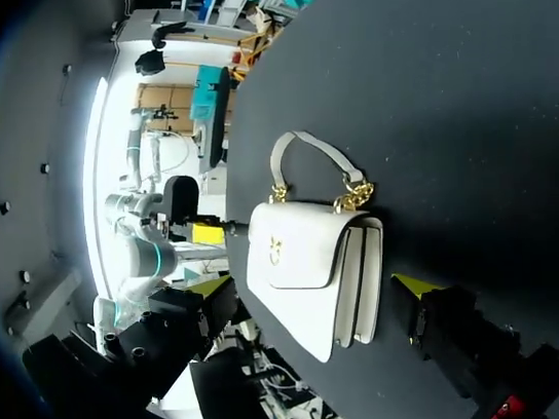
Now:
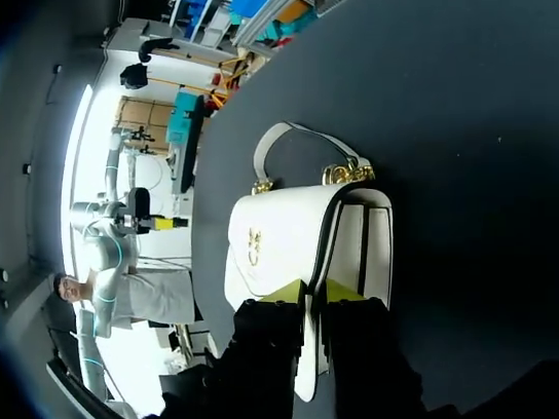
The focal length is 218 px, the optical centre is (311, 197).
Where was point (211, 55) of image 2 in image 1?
[228, 35]
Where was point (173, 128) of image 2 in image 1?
[197, 102]
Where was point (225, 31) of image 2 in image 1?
[241, 9]
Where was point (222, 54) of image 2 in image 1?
[240, 33]
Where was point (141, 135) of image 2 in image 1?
[163, 113]
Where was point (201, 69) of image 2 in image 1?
[220, 49]
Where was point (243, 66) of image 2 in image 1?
[263, 41]
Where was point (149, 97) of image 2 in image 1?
[168, 81]
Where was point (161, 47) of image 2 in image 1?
[175, 32]
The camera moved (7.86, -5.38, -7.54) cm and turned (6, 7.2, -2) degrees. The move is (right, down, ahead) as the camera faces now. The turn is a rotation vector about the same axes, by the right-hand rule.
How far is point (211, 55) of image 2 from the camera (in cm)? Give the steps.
Match in image 1: (228, 35)
Lens distortion: too large to triangulate
Estimated depth ≈ 272.2 cm
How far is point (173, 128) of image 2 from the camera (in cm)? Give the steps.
Match in image 1: (197, 102)
Lens distortion: too large to triangulate
Estimated depth ≈ 121.9 cm
